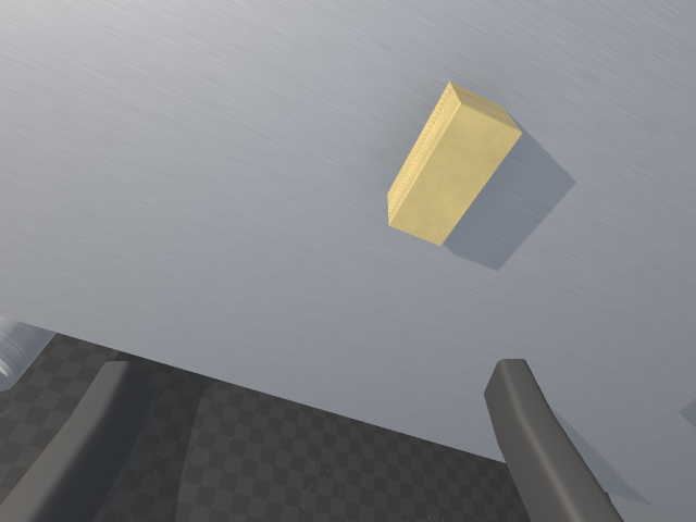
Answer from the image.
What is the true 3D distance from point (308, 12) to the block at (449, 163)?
9.8 centimetres.

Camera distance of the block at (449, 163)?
19.2 centimetres.

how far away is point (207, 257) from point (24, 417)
40.2 centimetres.

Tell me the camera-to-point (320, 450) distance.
60.8 centimetres.

